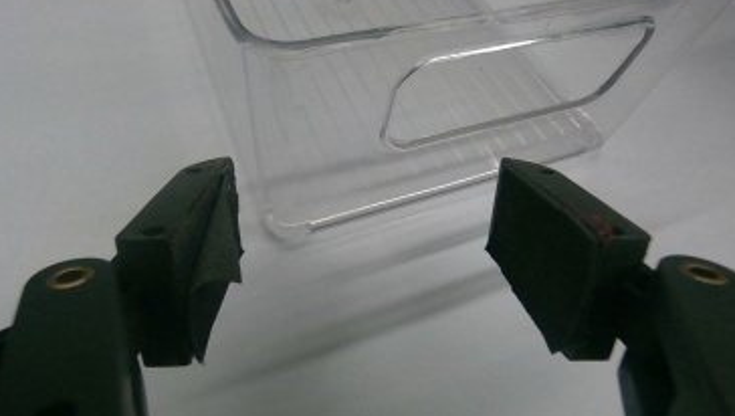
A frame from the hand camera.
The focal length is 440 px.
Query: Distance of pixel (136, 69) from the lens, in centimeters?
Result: approximately 18.7 cm
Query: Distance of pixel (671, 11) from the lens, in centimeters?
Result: approximately 13.0 cm
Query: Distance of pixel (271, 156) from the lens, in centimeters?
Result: approximately 11.7 cm
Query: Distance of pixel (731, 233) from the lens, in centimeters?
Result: approximately 18.5 cm
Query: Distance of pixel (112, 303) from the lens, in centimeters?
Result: approximately 6.4 cm
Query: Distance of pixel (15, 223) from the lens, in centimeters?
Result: approximately 14.1 cm
